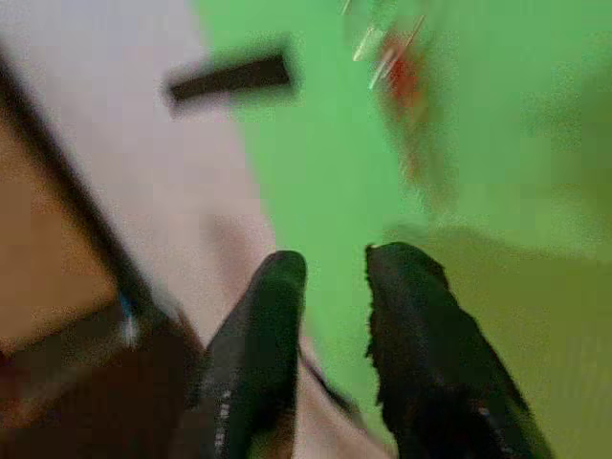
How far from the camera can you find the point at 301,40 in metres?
0.110

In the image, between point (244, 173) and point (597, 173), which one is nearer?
point (597, 173)

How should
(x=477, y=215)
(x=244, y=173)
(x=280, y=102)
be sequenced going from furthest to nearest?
1. (x=244, y=173)
2. (x=280, y=102)
3. (x=477, y=215)

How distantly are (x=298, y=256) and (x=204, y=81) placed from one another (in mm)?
106

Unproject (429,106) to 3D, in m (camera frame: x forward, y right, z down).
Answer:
(0.088, 0.028, -0.027)

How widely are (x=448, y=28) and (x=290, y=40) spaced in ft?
0.171

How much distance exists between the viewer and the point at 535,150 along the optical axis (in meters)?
0.076

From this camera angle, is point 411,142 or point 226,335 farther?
point 411,142

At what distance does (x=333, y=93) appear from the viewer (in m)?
0.110

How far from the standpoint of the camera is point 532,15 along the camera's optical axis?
0.218ft

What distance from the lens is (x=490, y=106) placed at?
78mm

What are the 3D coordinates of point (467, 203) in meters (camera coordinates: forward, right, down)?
(0.093, 0.039, -0.005)

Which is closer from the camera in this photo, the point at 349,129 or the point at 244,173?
the point at 349,129

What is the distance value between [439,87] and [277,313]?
0.191 feet

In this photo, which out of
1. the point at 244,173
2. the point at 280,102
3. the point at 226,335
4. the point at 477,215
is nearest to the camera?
the point at 226,335

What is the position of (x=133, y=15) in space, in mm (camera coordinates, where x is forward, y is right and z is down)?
(195, -87, -106)

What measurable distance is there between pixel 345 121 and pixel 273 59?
0.119ft

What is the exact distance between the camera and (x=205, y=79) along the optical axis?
0.169 m

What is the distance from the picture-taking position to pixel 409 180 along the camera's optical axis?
103 millimetres

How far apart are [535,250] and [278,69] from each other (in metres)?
0.092

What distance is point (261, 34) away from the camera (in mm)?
124

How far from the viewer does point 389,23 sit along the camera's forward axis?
0.282 ft
